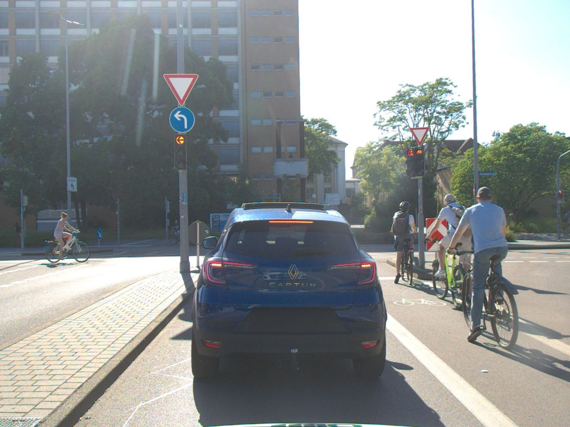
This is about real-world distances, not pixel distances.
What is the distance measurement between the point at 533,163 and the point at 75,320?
4084cm

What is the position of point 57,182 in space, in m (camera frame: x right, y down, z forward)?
(-20.31, -2.66, 51.29)

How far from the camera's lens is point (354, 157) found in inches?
3117

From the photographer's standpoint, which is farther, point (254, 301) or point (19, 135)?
point (19, 135)

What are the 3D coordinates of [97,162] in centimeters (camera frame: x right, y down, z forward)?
(-1584, -412, 4866)

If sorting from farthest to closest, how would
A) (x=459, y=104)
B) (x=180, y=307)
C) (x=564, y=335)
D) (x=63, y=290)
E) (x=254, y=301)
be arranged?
(x=459, y=104) → (x=63, y=290) → (x=180, y=307) → (x=564, y=335) → (x=254, y=301)

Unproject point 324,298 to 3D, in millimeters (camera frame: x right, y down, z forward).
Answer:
(332, 682, 4835)

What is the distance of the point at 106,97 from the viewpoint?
4910 cm

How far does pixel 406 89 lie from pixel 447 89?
5.30 metres

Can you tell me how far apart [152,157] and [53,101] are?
9.47 m

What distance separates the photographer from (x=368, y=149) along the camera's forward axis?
78.4 metres

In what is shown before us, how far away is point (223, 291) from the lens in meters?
4.88

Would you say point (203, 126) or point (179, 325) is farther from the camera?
point (203, 126)

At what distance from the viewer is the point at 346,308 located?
485 centimetres

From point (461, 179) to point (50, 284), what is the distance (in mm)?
39152

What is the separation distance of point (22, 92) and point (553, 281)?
48.6 m

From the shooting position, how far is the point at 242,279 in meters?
4.86

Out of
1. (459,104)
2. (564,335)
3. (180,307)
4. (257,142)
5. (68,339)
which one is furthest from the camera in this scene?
(257,142)

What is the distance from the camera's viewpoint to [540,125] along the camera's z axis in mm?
44626

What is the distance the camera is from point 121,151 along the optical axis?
51314 millimetres

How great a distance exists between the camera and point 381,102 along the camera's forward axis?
68.8 m

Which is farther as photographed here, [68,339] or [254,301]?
[68,339]

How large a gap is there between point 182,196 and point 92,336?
46.7 metres
